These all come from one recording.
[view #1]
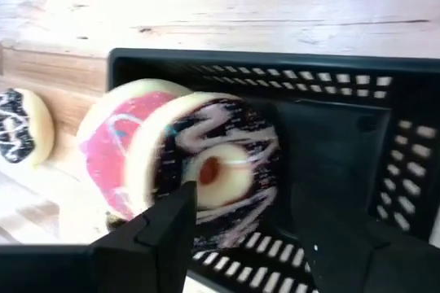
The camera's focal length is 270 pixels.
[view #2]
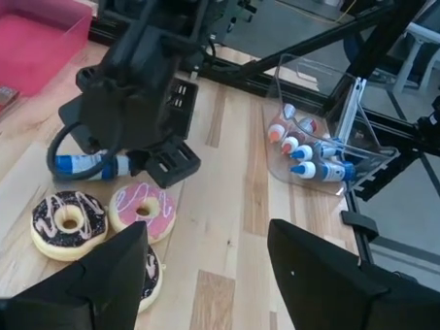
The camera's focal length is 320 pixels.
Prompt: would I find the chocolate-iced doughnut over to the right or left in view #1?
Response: Left.

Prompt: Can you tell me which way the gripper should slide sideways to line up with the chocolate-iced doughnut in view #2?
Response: Left.

